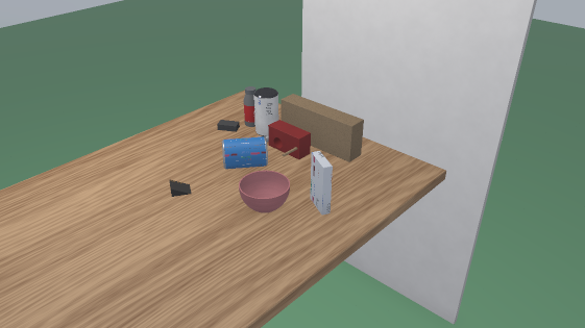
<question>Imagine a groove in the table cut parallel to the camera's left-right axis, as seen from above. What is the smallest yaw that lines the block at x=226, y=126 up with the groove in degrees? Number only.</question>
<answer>13</answer>
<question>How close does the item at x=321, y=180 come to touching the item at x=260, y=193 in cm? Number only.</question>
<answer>5.0</answer>
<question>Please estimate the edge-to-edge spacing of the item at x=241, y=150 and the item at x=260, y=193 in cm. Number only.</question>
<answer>8.8</answer>
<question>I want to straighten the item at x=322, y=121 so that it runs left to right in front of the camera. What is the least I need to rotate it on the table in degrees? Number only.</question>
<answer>42</answer>
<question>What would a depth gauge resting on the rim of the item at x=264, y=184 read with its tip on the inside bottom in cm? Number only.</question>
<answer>5.6</answer>
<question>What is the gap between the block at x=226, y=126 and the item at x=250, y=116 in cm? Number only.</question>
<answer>1.9</answer>
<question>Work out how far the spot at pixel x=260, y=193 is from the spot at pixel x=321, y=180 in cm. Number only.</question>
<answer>16.8</answer>
